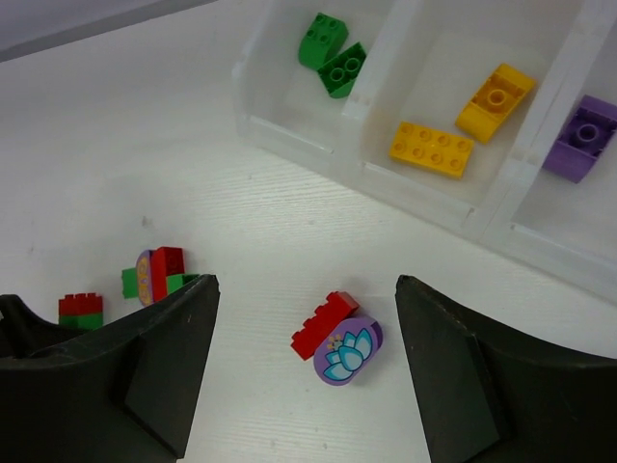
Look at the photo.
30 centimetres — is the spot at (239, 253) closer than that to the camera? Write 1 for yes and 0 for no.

0

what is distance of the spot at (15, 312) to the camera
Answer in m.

Estimated at 0.333 metres.

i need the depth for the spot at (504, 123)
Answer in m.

About 0.318 metres.

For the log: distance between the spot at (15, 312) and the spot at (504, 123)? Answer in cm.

Close to 45.5 centimetres.

